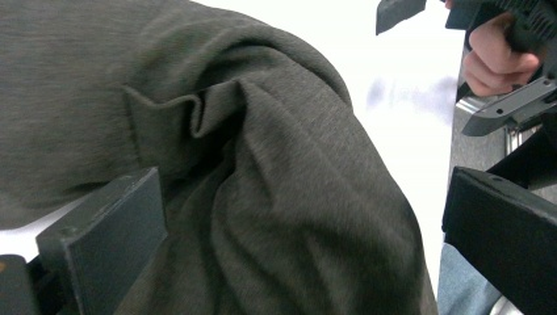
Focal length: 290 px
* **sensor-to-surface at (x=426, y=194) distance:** 25.0 cm.
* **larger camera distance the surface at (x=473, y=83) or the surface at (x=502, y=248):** The surface at (x=473, y=83).
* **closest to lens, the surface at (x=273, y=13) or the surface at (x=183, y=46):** The surface at (x=183, y=46).
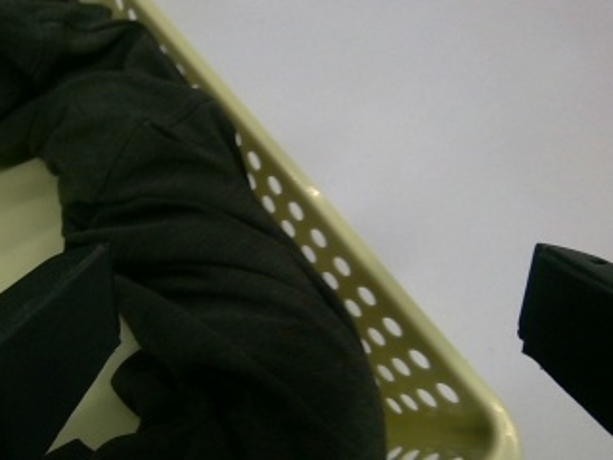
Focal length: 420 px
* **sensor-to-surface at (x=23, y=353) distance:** 5.9 cm.
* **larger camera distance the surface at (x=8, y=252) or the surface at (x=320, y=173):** The surface at (x=320, y=173).
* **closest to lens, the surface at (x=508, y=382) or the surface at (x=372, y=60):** The surface at (x=508, y=382).
